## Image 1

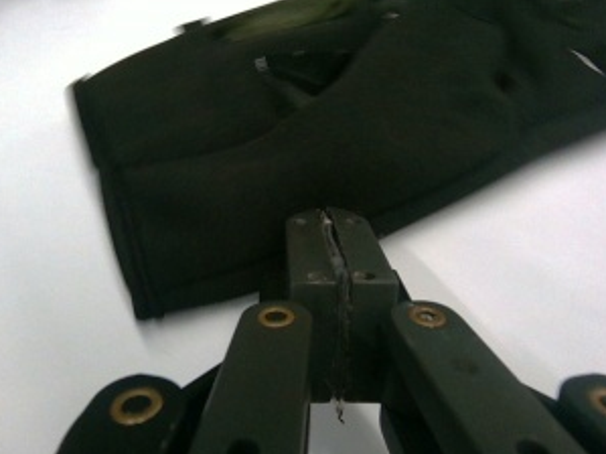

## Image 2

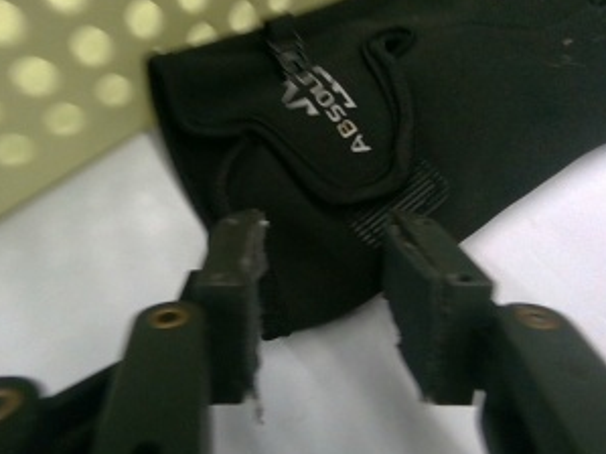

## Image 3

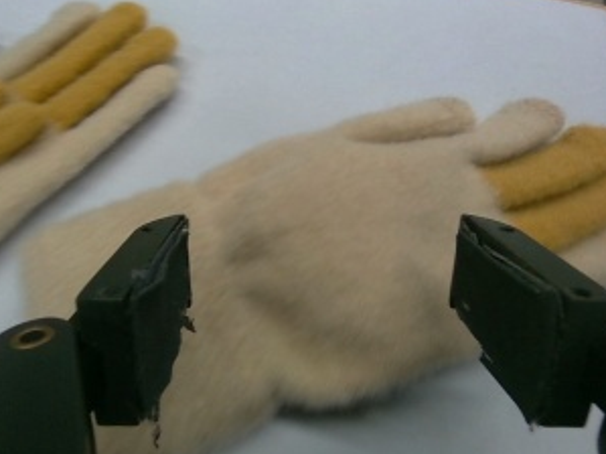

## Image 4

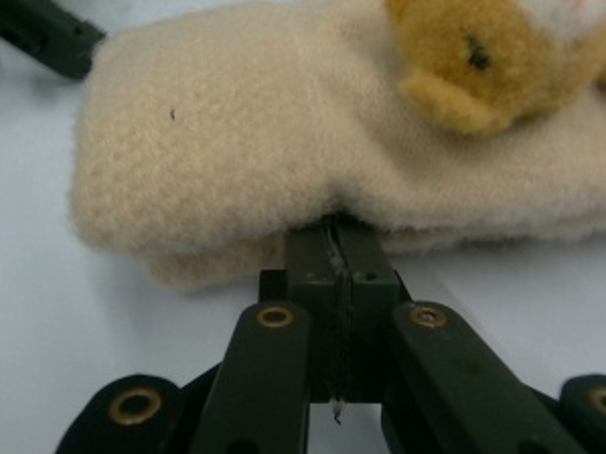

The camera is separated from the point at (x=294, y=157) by 0.096 m.
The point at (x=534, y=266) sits 0.115 m from the camera.
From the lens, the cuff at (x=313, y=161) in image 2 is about 0.106 m away.
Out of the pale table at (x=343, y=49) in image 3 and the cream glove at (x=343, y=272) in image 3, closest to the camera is the cream glove.
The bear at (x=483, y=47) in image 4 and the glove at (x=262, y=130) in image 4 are 0.050 m apart.
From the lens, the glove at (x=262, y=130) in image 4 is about 0.099 m away.
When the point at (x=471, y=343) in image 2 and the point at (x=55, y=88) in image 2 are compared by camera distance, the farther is the point at (x=55, y=88) in image 2.
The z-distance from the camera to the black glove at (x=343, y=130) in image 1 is 0.121 m.
